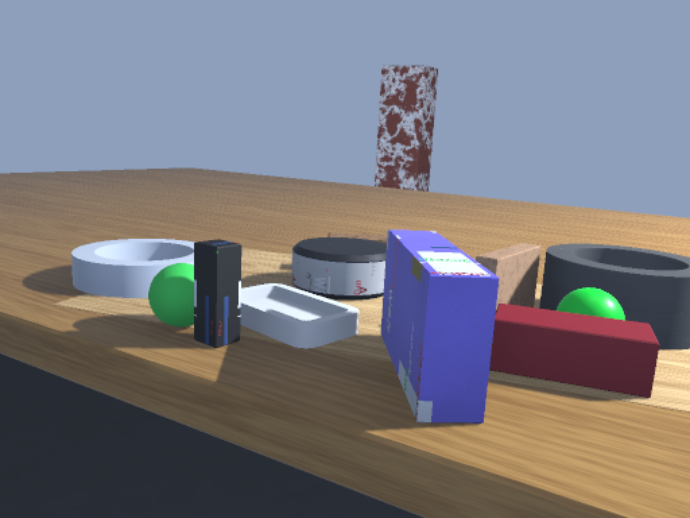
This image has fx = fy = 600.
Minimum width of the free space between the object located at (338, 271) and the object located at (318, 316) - 3.0cm
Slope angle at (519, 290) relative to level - 90°
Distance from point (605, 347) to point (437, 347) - 10.7cm
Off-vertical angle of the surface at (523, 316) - 89°
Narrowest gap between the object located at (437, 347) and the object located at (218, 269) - 8.7cm
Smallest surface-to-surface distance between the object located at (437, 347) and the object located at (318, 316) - 1.5cm
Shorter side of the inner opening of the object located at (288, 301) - 3.9cm
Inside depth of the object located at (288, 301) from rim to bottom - 0.8cm
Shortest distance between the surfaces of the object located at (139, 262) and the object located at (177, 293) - 4.9cm
